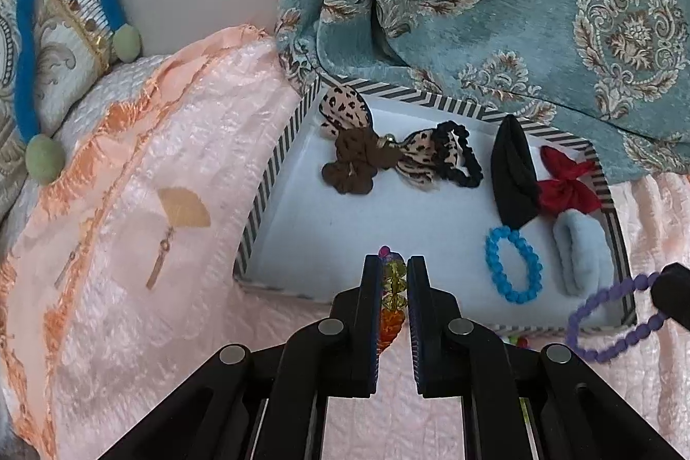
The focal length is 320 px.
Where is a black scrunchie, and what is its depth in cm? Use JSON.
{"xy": [446, 171], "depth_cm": 29.0}
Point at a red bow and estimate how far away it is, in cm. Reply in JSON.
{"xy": [564, 192], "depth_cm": 29.7}
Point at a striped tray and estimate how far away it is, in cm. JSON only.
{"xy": [411, 96], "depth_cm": 32.3}
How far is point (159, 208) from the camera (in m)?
0.244
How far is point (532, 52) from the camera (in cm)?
34.8
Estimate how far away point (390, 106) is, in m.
0.334
